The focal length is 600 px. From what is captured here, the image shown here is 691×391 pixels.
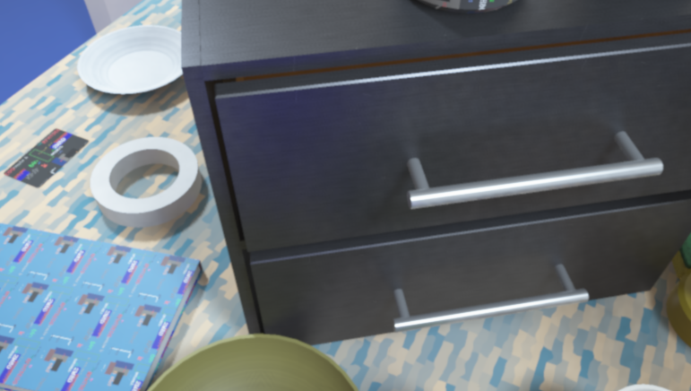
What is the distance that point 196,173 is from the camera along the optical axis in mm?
656

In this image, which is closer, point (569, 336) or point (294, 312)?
point (294, 312)

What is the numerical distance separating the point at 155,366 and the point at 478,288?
0.292 metres

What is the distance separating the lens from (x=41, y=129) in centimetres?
73.9

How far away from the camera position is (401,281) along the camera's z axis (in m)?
0.478

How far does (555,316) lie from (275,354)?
26.6cm

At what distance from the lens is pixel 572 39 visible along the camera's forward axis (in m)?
0.340

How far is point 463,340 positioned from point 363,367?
3.81 inches

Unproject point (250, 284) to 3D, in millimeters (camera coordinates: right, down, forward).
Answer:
(-76, 71, 476)

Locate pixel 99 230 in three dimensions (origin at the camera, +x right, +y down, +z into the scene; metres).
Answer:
(-0.261, 0.037, 0.635)

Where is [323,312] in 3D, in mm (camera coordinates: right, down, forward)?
(-18, 97, 493)

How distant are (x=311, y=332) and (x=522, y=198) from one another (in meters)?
0.213

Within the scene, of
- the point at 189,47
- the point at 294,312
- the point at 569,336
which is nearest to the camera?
the point at 189,47

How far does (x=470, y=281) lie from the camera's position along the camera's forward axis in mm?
497

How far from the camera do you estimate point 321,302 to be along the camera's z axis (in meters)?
0.481

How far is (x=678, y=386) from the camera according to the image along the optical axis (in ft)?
1.700

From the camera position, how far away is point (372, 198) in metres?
0.396

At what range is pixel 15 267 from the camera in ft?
1.913

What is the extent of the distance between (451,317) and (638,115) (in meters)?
0.201

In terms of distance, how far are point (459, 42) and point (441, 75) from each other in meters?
0.021

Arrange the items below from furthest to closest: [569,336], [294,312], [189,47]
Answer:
[569,336], [294,312], [189,47]
